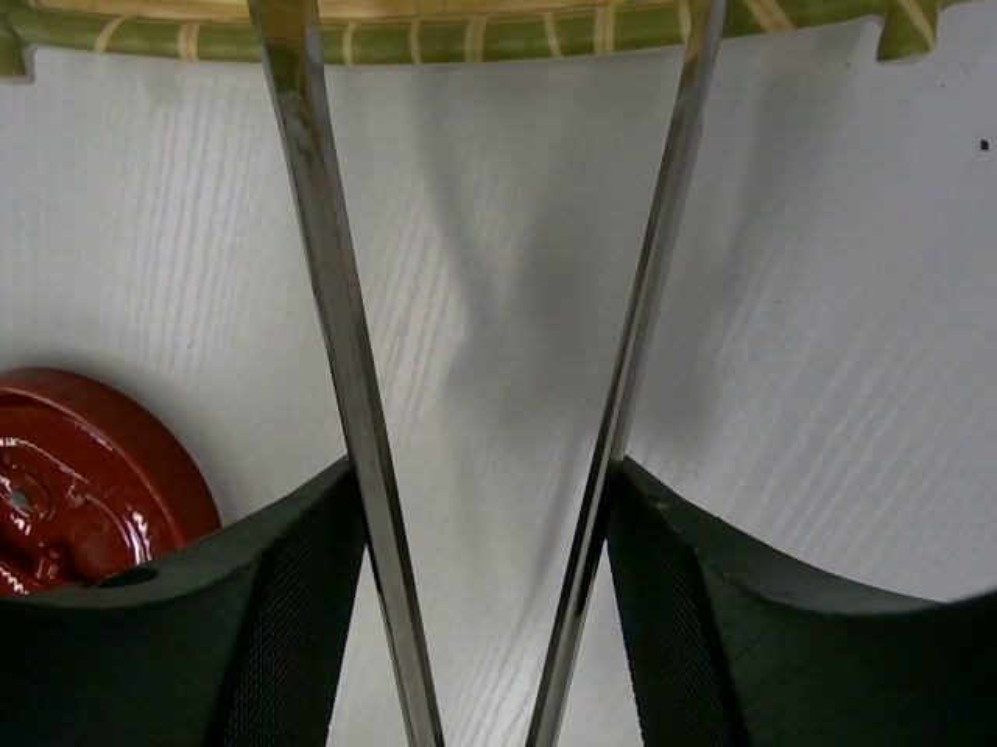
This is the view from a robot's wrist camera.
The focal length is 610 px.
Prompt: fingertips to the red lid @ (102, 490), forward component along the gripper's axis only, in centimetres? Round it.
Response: Approximately 2 centimetres.

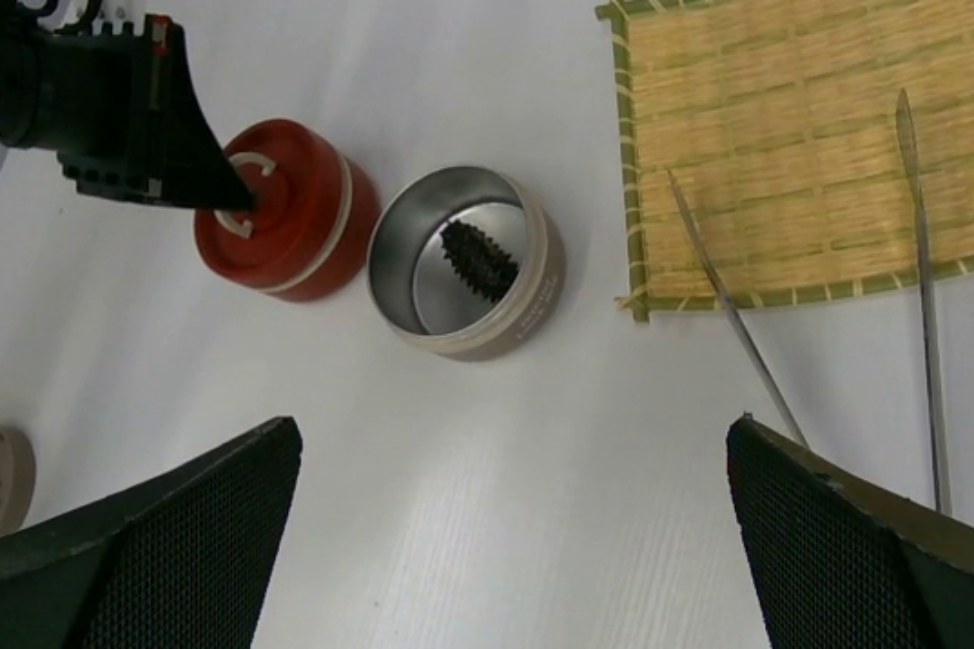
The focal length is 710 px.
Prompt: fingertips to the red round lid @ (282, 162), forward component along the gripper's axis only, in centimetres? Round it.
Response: Approximately 31 centimetres.

